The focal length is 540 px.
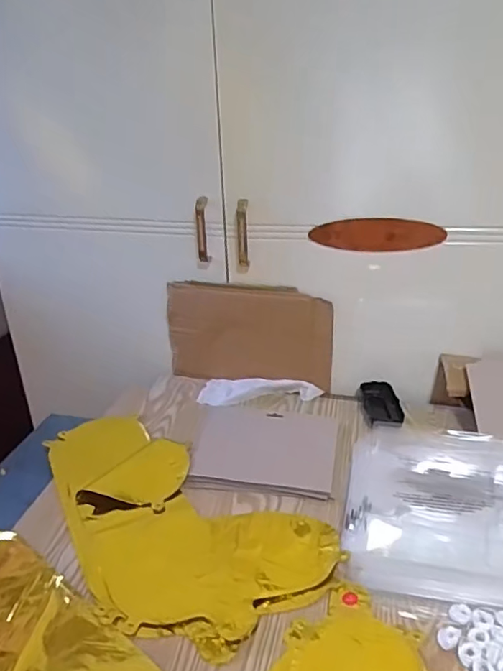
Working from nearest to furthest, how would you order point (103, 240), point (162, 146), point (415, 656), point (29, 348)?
point (415, 656)
point (29, 348)
point (103, 240)
point (162, 146)

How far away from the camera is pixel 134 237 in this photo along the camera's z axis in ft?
4.61

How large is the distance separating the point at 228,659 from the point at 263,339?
1.647 feet

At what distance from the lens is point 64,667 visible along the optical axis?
0.49 meters

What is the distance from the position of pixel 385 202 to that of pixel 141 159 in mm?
835

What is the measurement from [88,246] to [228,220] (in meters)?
0.56

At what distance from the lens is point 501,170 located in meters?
0.74

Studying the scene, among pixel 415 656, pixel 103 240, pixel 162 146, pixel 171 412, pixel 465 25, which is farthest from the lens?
pixel 162 146

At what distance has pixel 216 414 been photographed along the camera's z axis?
86.0 centimetres

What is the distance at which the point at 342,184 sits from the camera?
0.79 m

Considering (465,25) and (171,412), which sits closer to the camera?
(465,25)

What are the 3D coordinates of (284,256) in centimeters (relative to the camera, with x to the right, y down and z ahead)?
(5.2, -12.2, 83.9)

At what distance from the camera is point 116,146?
4.478 feet

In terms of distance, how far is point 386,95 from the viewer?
72.7cm

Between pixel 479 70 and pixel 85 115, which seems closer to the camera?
pixel 479 70

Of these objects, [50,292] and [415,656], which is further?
[50,292]

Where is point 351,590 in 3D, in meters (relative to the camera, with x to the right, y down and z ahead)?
(0.104, 0.265, 0.560)

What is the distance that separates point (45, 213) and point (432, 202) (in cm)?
82.3

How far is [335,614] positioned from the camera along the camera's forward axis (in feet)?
1.76

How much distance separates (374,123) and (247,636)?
650mm

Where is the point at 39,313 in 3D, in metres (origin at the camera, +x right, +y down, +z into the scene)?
(-0.467, -0.048, 1.184)

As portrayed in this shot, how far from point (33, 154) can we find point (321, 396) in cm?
80.1

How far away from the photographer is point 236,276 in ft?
2.87
